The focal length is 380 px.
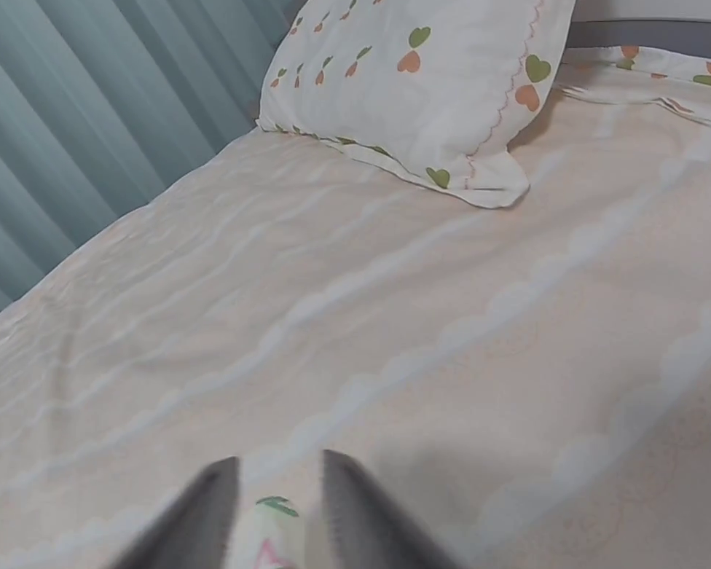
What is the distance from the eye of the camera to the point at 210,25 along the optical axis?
0.97 meters

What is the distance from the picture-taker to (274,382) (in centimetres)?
20.6

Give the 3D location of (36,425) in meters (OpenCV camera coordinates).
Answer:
(-0.294, 0.142, 0.266)

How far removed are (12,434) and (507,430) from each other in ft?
1.42

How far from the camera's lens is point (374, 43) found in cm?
36.0

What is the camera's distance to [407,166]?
321mm

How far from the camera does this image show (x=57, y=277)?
672 millimetres

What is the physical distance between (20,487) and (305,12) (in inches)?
33.44

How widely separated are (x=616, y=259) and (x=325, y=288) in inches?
6.65

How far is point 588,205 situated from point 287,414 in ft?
0.68

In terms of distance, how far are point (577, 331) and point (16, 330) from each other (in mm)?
880

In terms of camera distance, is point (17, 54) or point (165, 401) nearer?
point (165, 401)

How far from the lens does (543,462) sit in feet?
0.41

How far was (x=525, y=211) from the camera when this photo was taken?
0.764 ft

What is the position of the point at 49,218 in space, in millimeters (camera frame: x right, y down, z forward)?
(-1002, -216, 976)

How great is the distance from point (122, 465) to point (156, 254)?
34.8 cm

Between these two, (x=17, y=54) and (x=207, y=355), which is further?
(x=17, y=54)

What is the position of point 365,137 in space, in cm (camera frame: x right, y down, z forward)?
(1.4, -15.3, 38.4)

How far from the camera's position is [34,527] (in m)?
0.17

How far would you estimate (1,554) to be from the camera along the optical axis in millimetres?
157

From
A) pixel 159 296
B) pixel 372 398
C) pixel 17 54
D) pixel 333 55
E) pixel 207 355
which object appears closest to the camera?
pixel 372 398

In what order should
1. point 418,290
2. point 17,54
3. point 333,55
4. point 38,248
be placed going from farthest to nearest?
point 38,248 → point 17,54 → point 333,55 → point 418,290

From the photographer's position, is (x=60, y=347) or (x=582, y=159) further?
(x=60, y=347)
